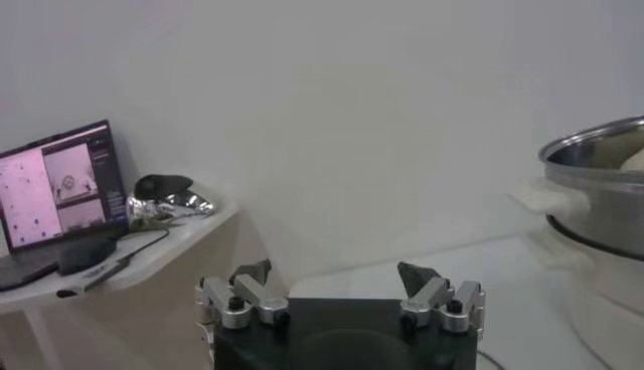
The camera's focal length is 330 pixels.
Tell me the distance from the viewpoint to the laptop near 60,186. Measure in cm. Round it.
78 cm
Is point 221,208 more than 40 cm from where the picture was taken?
yes
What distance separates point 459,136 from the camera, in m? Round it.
0.63 m
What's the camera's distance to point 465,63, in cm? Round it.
61 cm
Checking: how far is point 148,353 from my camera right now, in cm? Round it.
86 cm
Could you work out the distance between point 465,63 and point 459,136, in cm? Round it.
13 cm
